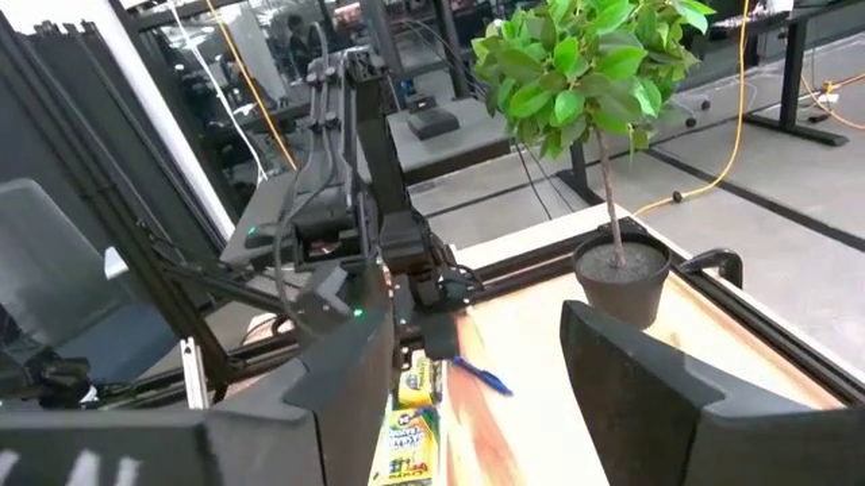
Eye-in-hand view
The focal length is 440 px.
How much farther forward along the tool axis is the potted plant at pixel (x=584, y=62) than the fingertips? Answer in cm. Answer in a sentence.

The forward offset of the potted plant at pixel (x=584, y=62) from the gripper's fingertips along the gripper's axis is 32.1 cm.

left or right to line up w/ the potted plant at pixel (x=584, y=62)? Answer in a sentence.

Measured against the claw, the potted plant at pixel (x=584, y=62) lies right.

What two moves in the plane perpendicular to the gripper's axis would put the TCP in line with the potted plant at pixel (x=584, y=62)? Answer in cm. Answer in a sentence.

Move the gripper 11.5 cm to the right and 6.9 cm up.

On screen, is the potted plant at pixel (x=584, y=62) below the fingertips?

No.

